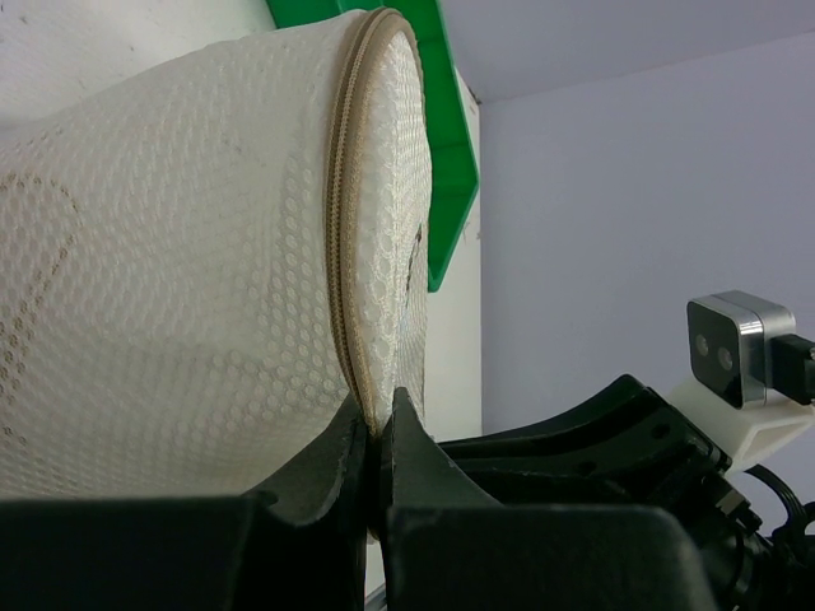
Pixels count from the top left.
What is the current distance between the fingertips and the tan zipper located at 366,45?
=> 9.3 cm
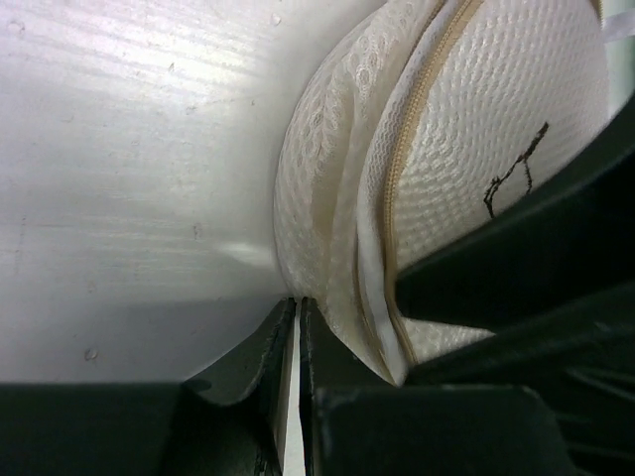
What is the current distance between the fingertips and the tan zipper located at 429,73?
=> 9.1 cm
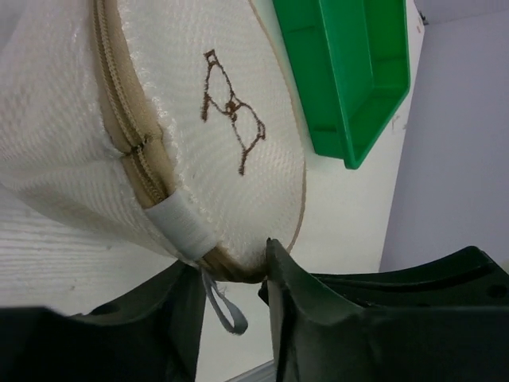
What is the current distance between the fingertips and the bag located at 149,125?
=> 7.4 cm
